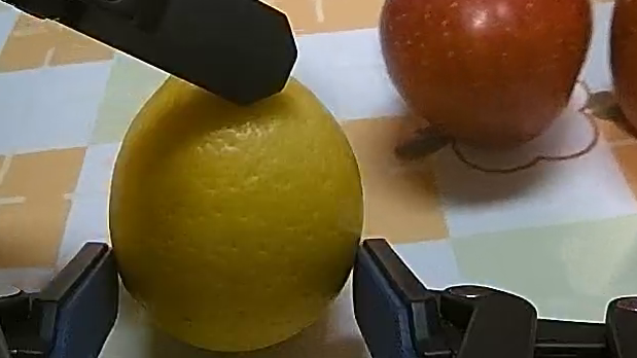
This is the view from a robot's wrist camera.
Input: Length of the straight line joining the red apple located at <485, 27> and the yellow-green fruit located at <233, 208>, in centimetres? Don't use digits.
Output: ten centimetres
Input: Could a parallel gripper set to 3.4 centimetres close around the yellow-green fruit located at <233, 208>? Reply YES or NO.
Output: NO
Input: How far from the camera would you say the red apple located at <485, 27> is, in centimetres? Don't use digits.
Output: nineteen centimetres
